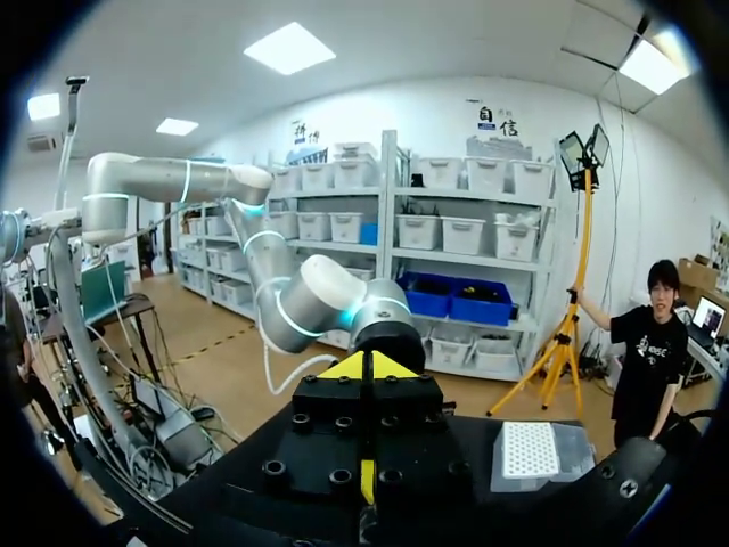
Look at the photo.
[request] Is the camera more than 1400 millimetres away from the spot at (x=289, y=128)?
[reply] yes
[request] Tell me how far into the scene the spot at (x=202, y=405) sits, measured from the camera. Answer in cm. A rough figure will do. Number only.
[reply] 111
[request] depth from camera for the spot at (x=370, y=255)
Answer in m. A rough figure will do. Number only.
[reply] 2.16
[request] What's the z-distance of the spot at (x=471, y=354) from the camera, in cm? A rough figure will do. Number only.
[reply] 154
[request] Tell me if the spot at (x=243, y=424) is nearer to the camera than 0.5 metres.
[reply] no
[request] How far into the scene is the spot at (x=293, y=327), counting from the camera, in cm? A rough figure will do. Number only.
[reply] 34
